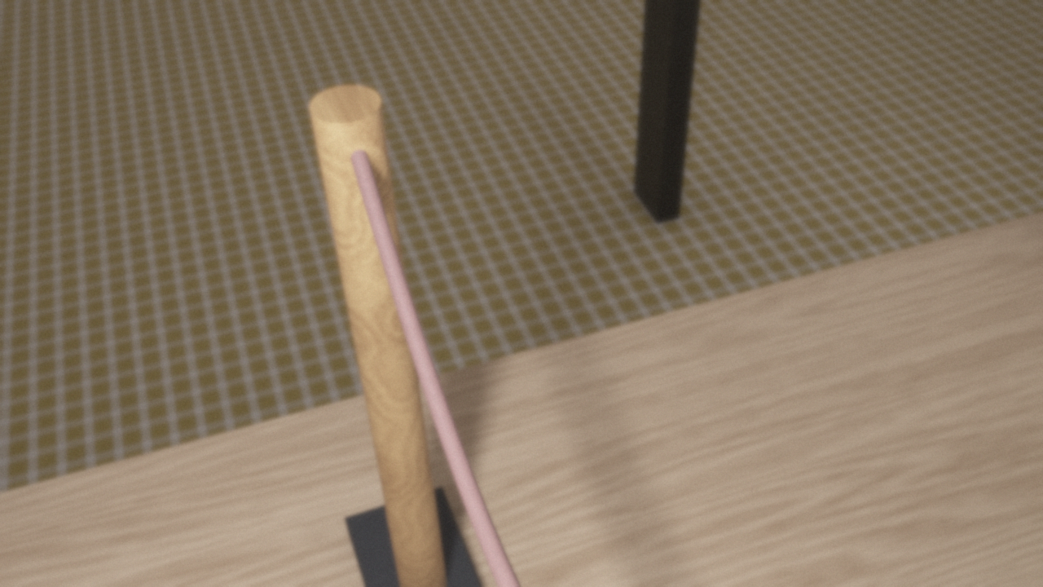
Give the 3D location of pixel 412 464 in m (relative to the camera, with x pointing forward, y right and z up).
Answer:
(0.423, -0.045, -0.070)

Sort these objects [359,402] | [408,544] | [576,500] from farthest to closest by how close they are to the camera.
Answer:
[359,402] > [576,500] > [408,544]

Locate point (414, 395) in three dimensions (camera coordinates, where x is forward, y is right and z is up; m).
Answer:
(0.401, -0.042, -0.040)

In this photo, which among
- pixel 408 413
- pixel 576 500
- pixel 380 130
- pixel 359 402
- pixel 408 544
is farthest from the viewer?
pixel 359 402

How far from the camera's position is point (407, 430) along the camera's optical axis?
40.8cm

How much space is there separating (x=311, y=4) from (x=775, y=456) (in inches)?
89.83

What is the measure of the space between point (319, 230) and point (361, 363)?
5.133 ft

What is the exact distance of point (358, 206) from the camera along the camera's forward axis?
332 mm

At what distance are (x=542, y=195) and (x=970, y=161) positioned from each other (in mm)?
846

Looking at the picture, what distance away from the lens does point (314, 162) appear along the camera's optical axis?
2075mm

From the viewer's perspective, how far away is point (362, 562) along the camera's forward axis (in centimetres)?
51.1

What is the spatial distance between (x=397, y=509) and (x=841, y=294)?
0.36 metres

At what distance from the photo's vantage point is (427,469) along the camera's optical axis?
434 mm

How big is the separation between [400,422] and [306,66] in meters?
2.09

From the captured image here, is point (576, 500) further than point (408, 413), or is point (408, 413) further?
point (576, 500)

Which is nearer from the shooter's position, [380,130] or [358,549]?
[380,130]

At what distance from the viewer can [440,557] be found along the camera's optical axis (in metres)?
0.48

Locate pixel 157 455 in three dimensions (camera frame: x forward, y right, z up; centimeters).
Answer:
(58.4, -20.7, -9.2)

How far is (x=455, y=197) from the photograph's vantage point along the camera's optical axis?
197.6cm

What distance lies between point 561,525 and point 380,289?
0.765ft

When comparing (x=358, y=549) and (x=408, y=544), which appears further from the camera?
(x=358, y=549)

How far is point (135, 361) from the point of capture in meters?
1.67

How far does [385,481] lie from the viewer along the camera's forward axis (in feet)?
1.42
